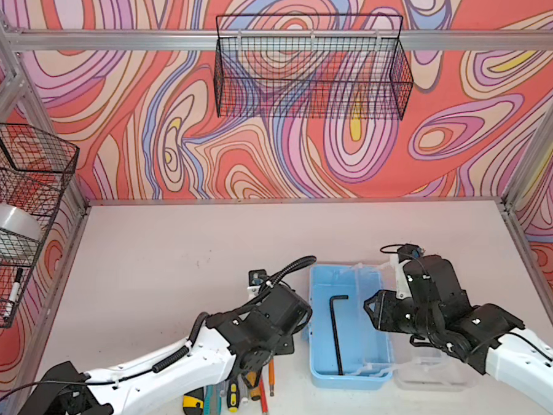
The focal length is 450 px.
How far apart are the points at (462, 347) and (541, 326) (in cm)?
57.9
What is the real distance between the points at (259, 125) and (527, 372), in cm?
81.1
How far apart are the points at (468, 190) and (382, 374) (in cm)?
68.1
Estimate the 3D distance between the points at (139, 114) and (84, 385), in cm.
77.8
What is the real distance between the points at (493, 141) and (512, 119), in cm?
7.2
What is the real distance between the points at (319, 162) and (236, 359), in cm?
74.0
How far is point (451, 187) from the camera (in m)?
1.27
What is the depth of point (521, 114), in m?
1.09
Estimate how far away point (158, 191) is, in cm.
125.4
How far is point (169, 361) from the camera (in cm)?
50.8
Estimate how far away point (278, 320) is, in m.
0.65
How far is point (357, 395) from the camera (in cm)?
89.5
